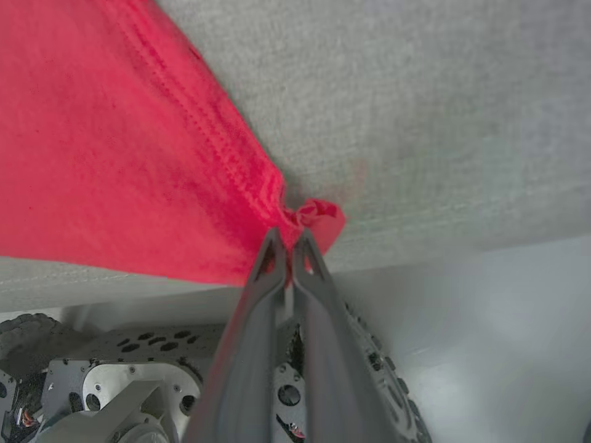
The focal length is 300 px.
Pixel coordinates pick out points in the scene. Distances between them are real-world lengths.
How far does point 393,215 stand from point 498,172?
0.130ft

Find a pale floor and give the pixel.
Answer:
(508, 345)

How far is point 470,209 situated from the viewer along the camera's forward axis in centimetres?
11.6

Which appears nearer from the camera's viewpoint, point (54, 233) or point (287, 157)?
point (287, 157)

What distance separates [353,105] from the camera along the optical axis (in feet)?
0.354

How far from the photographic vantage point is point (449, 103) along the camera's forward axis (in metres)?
0.105

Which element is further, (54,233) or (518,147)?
(54,233)

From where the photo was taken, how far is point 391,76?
104 mm

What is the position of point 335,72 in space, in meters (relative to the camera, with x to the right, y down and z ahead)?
(0.014, -0.052, 0.105)

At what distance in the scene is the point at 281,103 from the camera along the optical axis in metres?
0.109

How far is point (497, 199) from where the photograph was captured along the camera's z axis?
11.3 centimetres

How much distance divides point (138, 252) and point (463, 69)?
0.468 feet

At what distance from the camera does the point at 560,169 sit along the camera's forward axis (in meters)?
0.107

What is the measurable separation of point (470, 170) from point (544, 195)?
0.094 ft

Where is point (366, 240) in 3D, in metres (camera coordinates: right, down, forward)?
(0.028, 0.007, 0.122)

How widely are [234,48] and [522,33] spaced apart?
0.314 ft

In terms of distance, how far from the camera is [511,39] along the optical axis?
0.097m
